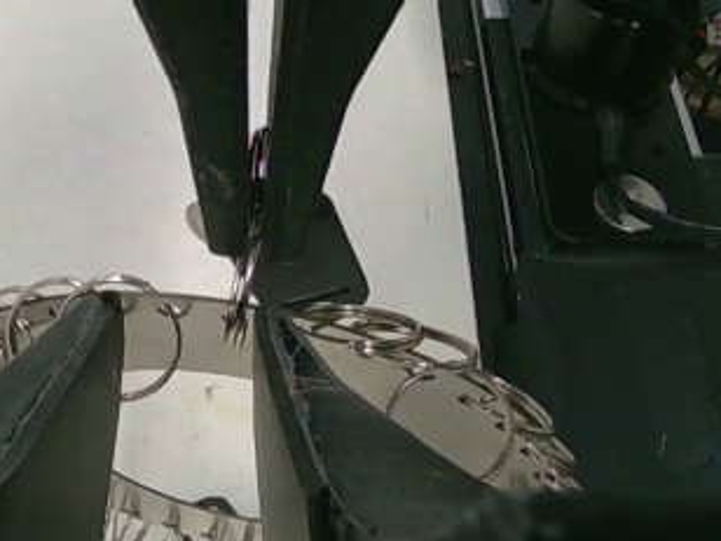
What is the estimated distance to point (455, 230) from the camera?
0.413 meters

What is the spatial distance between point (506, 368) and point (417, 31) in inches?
7.54

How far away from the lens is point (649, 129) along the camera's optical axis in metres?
0.445

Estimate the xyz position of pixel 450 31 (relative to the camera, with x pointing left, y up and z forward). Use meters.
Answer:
(-0.046, 0.124, 0.483)

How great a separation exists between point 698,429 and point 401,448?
1.020 ft

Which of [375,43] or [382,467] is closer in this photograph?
[382,467]

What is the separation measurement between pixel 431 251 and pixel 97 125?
17.0 centimetres

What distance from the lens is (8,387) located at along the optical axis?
9.9 cm

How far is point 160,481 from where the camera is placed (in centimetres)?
34.2

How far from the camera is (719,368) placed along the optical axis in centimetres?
38.8

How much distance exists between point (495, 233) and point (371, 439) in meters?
0.333

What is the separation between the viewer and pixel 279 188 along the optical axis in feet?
0.450

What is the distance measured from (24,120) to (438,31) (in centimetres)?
21.7

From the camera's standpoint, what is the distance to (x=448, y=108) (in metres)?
0.453

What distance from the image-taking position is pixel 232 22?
110 millimetres

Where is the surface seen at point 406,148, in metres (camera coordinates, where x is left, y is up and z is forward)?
(-0.020, 0.057, 0.437)

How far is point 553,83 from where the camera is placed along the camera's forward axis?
445 millimetres

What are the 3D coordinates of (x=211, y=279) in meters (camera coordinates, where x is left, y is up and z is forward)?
(0.064, -0.004, 0.390)

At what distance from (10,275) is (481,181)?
21.5 centimetres

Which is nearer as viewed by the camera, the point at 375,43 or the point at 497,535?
the point at 497,535

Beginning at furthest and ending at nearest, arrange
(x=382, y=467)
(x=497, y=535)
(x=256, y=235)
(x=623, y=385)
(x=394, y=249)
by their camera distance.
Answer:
1. (x=394, y=249)
2. (x=623, y=385)
3. (x=256, y=235)
4. (x=382, y=467)
5. (x=497, y=535)

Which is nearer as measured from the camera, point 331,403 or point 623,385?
point 331,403

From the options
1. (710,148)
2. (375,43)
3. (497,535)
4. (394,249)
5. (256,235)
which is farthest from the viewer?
(710,148)
